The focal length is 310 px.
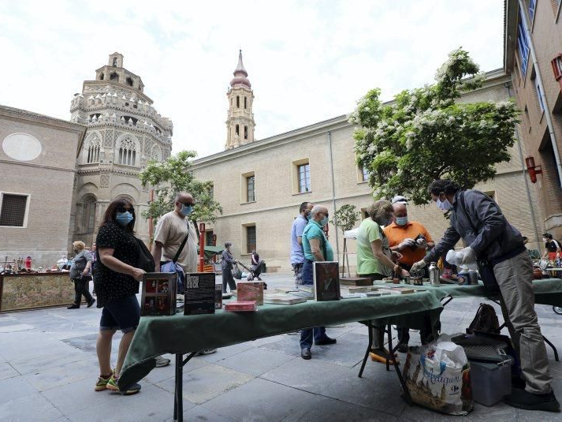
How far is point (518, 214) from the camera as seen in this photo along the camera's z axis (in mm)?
13605

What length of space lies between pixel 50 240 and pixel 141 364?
27.0 metres

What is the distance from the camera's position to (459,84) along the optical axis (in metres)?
10.0

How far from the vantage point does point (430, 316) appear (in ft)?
8.04

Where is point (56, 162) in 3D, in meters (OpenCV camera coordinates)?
(-17.18, -3.69, 24.14)

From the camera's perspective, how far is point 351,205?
1755 cm

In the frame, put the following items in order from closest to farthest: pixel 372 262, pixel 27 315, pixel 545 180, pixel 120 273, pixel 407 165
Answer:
pixel 120 273 < pixel 372 262 < pixel 27 315 < pixel 407 165 < pixel 545 180

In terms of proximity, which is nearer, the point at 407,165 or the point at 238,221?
the point at 407,165

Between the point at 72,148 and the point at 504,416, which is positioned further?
the point at 72,148

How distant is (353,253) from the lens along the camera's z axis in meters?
17.2

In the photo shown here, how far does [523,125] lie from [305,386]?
1699cm

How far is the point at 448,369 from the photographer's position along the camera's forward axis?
2.21 m

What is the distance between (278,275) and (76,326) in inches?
505

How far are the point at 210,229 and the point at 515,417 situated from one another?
23032mm

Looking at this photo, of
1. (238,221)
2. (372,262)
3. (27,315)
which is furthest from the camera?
(238,221)

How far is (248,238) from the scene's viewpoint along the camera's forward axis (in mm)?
22694

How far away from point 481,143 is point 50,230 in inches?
1066

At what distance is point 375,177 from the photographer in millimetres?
11901

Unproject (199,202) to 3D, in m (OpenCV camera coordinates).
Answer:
(-5.73, -0.62, 21.98)

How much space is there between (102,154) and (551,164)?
129 ft

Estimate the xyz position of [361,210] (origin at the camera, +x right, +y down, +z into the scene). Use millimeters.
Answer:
(4616, -51, 17793)

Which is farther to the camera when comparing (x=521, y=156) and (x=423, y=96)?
(x=521, y=156)

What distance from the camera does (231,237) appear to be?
2298 cm
